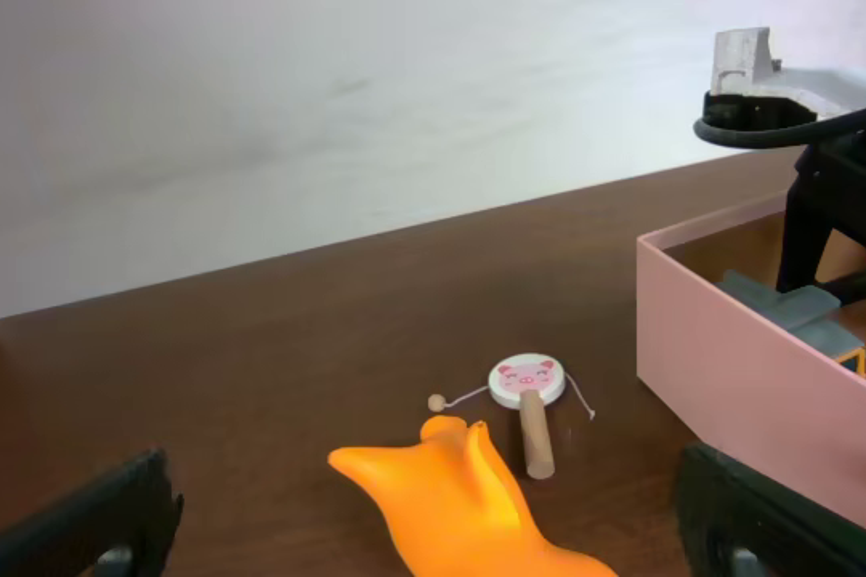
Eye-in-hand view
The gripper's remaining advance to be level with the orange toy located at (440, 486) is 93 mm.
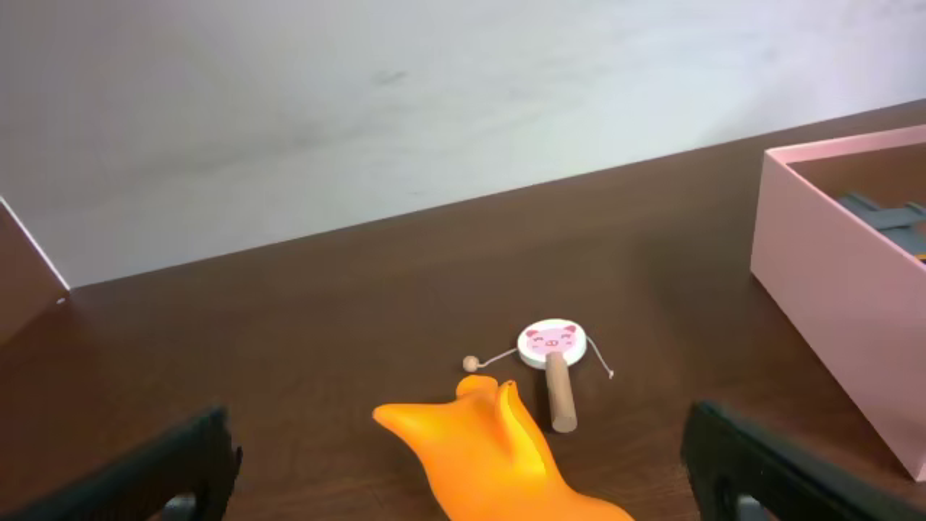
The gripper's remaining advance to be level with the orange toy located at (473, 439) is 93 mm.
